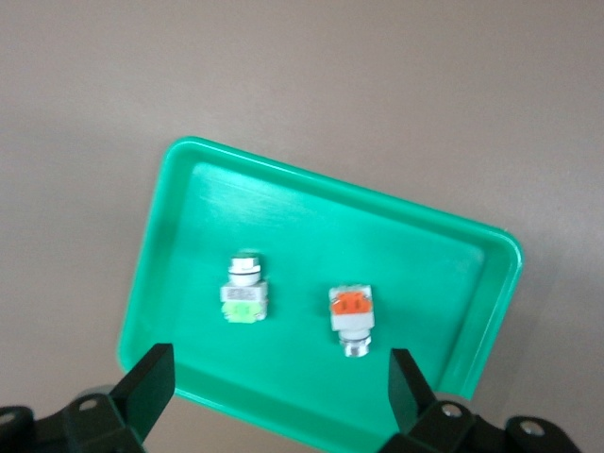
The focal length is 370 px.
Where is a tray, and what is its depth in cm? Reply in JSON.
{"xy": [311, 223], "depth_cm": 35.4}
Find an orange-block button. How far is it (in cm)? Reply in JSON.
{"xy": [351, 316], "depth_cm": 32.8}
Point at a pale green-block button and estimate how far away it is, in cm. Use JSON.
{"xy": [245, 294], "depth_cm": 34.0}
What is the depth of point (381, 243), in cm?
34.8
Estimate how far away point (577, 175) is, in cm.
32.2
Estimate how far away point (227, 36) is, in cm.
34.4
